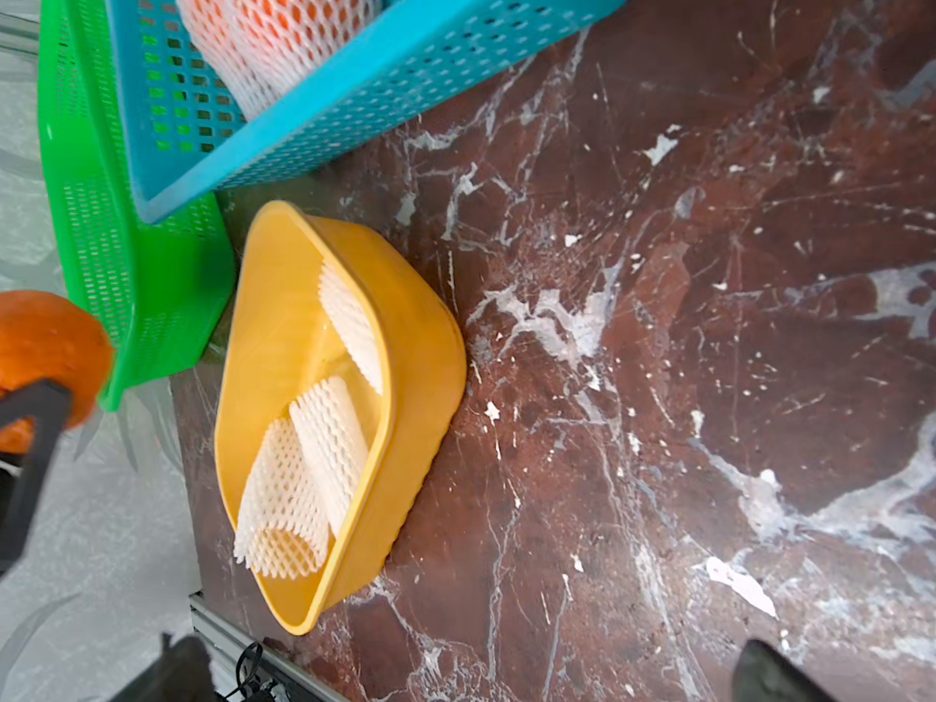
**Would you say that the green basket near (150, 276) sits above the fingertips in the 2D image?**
Yes.

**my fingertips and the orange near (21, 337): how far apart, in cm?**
Something like 24.1 centimeters.

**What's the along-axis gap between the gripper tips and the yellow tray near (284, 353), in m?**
0.282 meters.

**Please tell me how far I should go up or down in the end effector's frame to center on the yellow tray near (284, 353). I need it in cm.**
The gripper should go 7.9 centimeters down.

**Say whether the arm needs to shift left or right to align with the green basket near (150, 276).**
The answer is left.

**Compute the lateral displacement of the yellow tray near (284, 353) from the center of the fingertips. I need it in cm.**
13.7 centimeters left.

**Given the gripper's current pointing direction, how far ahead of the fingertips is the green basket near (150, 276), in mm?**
Around 341 millimeters forward.

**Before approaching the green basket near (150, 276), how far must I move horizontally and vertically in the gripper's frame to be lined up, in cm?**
Shift 25.8 centimeters left and 4.3 centimeters down.

